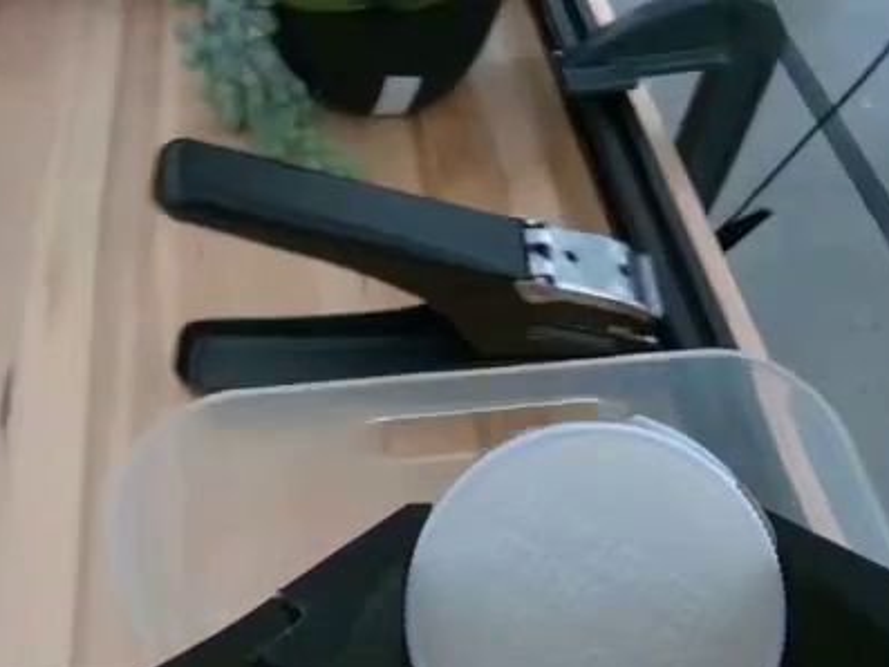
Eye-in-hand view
**Suppose a light puff of air blows the black stapler seen at (390, 236) slightly toward the camera's right. Do the black stapler seen at (390, 236) and the round white cap seen at (592, 605) end up further apart or closer together?**
closer together

**If you tore the picture into two strips with a vertical tear separating the black stapler seen at (390, 236) from the round white cap seen at (592, 605), which strip would the round white cap seen at (592, 605) be on, the right or left strip?**
right

